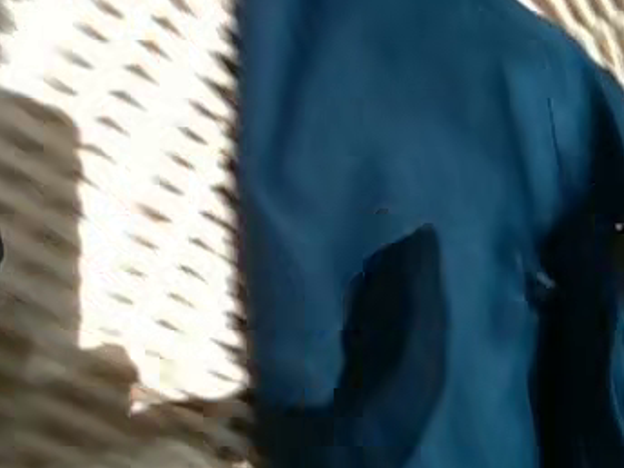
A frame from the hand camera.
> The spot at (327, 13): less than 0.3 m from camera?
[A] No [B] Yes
B
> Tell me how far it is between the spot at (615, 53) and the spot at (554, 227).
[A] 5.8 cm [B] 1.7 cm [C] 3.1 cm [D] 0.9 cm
A
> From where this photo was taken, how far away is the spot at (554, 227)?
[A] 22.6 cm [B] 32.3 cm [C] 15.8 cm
C
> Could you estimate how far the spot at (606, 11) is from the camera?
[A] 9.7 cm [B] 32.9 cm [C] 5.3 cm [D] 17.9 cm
D
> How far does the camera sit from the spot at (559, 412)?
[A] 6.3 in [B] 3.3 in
A
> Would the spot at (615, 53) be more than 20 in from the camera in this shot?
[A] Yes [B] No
B
